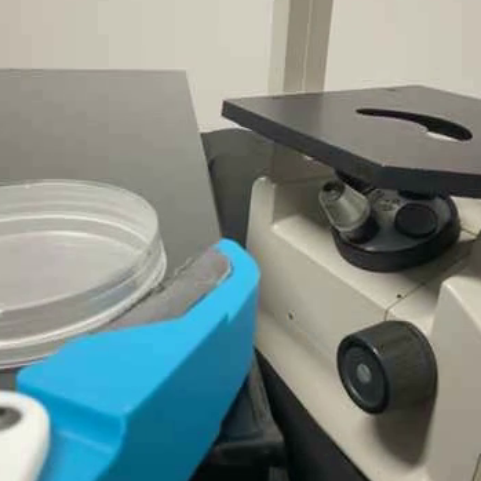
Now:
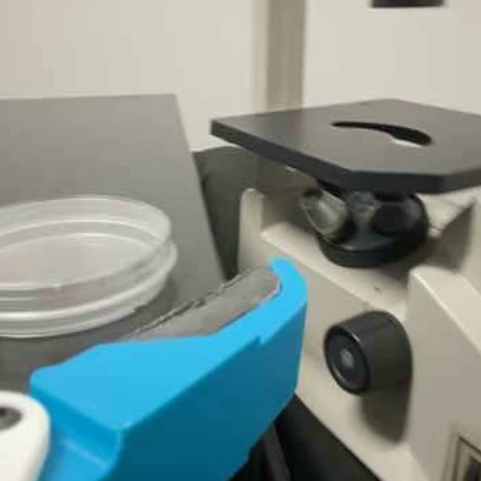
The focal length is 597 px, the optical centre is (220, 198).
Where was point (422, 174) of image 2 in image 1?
[462, 173]
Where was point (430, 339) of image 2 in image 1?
[459, 358]
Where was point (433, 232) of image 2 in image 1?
[464, 236]
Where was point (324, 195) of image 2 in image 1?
[346, 189]
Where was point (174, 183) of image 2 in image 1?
[180, 170]
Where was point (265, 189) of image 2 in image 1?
[278, 178]
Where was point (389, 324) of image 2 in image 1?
[413, 337]
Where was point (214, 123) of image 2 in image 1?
[226, 104]
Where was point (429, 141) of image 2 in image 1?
[469, 136]
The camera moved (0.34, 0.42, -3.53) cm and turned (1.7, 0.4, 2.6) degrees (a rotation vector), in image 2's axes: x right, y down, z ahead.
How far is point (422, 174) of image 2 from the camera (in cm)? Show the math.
Same point in image 1: (462, 173)
Lens distortion: small
Without the rotation = (462, 173) rotated by (-1.7, -0.4, -2.6) degrees = (456, 180)
Parallax in x = 456 - 422 = 34 px
Pixels from centre = 456 - 220 = 236 px
Depth = (focal length * move right - pixels from centre * move ahead) / parallax = (597 * 0.34 - 236 * (-3.53)) / 34 = (202.98 - (-833.08)) / 34 = 1036.06 / 34 = 30.5 cm
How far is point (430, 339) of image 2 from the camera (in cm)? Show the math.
Same point in image 1: (459, 358)
Lens distortion: small
Without the rotation = (459, 358) rotated by (-1.7, -0.4, -2.6) degrees = (464, 366)
Parallax in x = 464 - 430 = 34 px
Pixels from centre = 464 - 220 = 244 px
Depth = (focal length * move right - pixels from centre * move ahead) / parallax = (597 * 0.34 - 244 * (-3.53)) / 34 = (202.98 - (-861.32)) / 34 = 1064.3 / 34 = 31.3 cm
